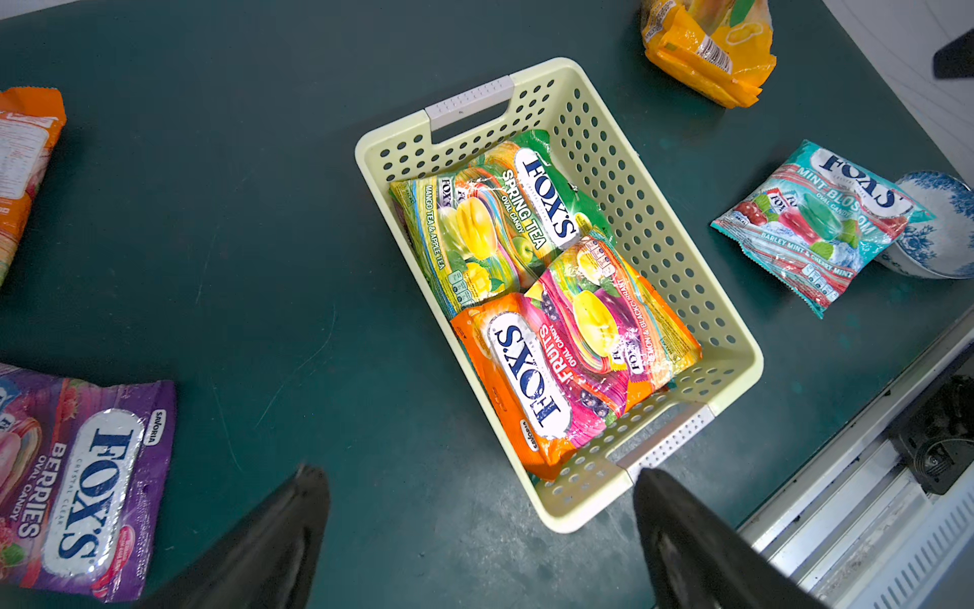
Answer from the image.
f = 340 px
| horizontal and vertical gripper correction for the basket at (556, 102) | Right: 7.1 cm, then up: 9.4 cm |
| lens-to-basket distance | 32.6 cm |
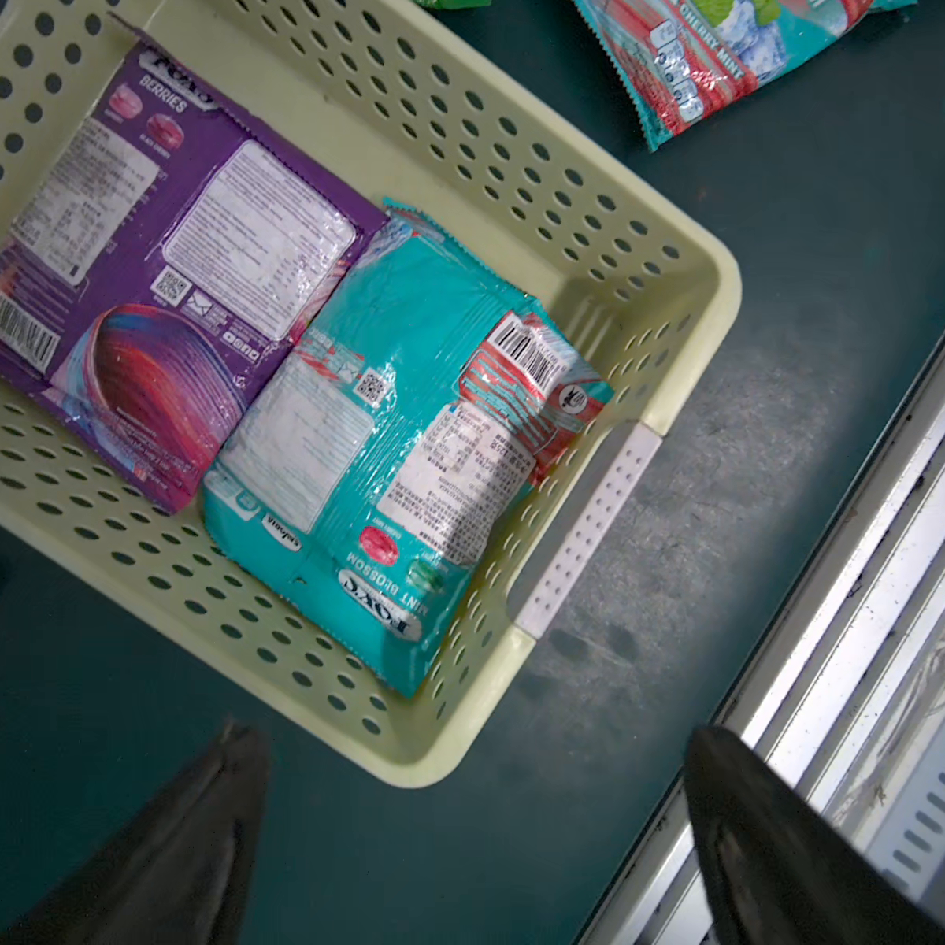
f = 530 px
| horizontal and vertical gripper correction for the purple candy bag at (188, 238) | Left: 12.1 cm, then up: 6.4 cm |
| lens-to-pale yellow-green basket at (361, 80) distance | 22.2 cm |
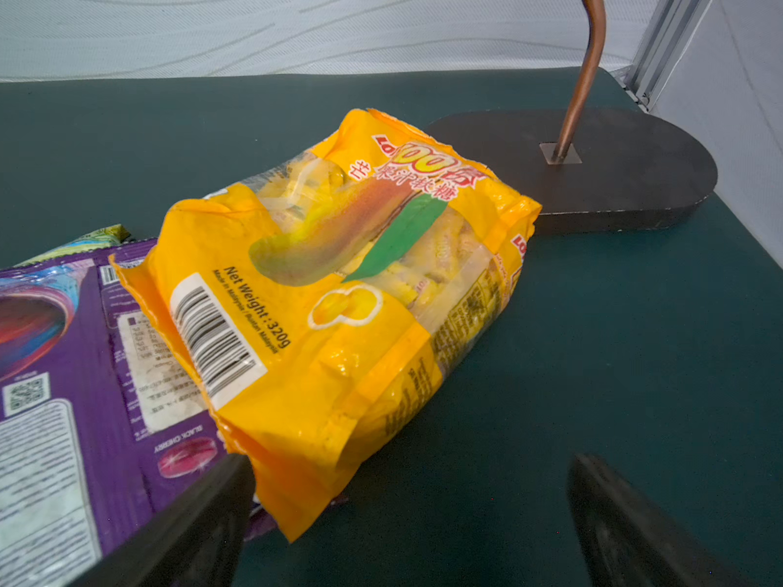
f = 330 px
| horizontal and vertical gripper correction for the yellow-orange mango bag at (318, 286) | Left: 3.9 cm, then up: 2.5 cm |
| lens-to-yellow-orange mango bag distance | 14.2 cm |
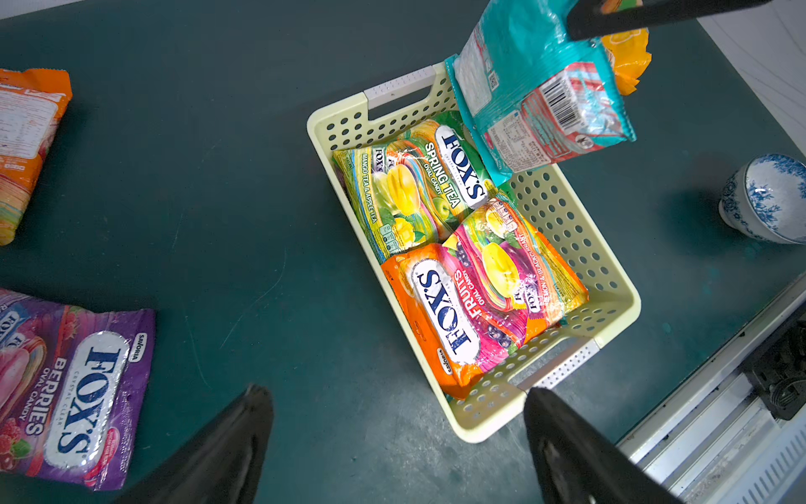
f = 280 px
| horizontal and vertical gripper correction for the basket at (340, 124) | Left: 5.7 cm, then up: 6.0 cm |
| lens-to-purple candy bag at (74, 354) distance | 23.2 cm |
